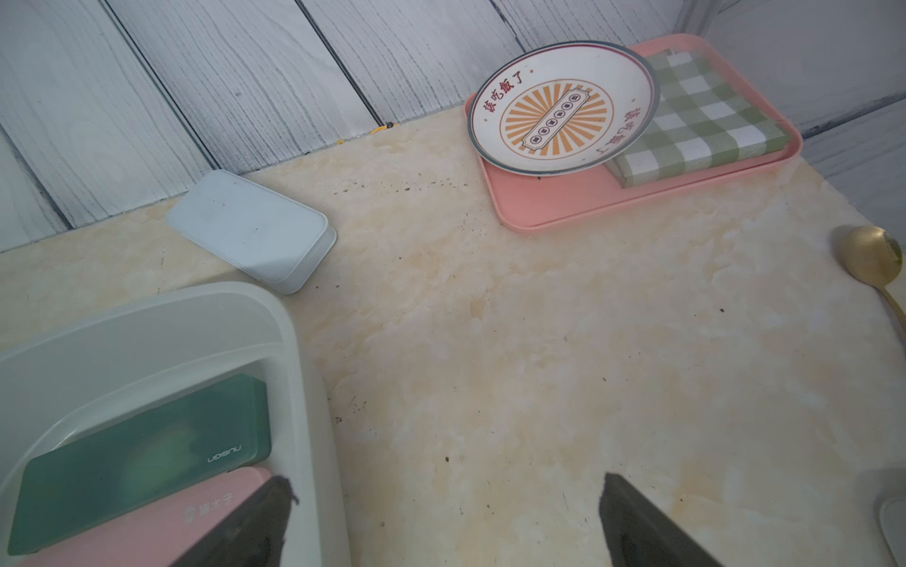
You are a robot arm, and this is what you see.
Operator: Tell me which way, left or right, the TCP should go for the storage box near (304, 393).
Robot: left
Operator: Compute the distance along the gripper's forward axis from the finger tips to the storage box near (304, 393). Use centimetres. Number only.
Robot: 8.4
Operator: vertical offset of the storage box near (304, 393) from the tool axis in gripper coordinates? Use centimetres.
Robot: 4.6 down
